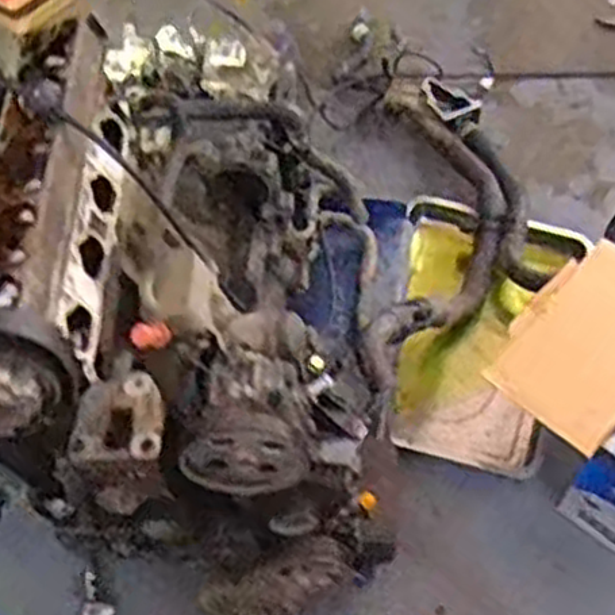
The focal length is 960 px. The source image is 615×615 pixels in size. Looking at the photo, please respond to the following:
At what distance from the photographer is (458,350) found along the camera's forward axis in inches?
65.68

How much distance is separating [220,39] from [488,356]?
2.277 feet

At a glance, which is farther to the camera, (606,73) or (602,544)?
(606,73)

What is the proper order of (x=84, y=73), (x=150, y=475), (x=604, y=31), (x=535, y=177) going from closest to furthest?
(x=150, y=475), (x=84, y=73), (x=535, y=177), (x=604, y=31)

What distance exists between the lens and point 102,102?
45.34 inches

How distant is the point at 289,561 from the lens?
1.16 m

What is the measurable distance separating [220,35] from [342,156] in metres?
0.60

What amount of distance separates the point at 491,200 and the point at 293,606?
2.637 feet

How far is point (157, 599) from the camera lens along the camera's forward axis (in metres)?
1.41

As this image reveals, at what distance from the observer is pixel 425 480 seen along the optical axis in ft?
4.89

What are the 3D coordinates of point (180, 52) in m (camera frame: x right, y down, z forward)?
(-0.193, -0.387, 1.475)

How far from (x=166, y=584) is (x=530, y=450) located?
2.046 ft

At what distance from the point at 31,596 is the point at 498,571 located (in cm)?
70.2

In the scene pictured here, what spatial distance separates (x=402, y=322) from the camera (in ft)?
4.83

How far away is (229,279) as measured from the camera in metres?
1.41

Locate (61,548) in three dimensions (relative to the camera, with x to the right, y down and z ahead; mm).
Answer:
(-366, 359, 1413)

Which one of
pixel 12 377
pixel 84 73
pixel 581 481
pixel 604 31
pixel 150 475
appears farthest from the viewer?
pixel 604 31

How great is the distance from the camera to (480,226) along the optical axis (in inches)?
68.43

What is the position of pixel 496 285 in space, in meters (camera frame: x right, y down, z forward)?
(0.332, -0.037, 1.686)

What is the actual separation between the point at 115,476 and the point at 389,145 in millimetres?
1200

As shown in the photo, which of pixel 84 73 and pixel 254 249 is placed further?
pixel 254 249

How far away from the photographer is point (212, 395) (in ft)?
3.10

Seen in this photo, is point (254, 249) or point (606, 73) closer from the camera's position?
point (254, 249)
